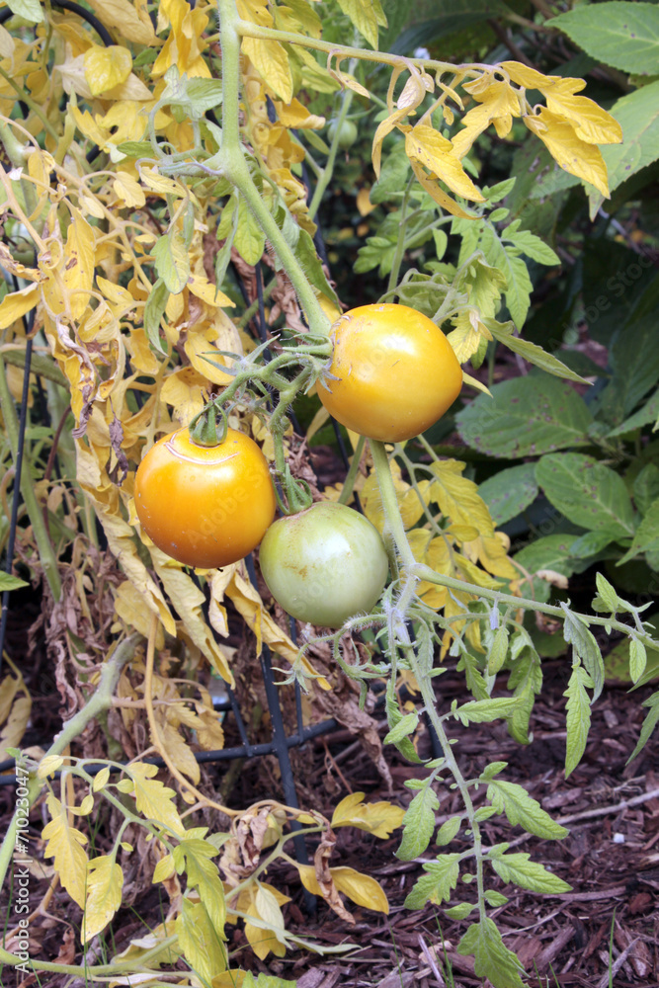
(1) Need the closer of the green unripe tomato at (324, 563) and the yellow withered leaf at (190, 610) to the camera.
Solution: The green unripe tomato.
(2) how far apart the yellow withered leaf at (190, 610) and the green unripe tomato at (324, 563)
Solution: ~16.6 centimetres.
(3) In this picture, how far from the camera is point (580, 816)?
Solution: ~76.9 centimetres.
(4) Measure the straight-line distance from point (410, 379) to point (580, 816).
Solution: ~43.7 centimetres.
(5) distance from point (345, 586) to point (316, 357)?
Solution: ~9.3 centimetres.
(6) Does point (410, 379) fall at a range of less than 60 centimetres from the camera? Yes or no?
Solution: Yes.
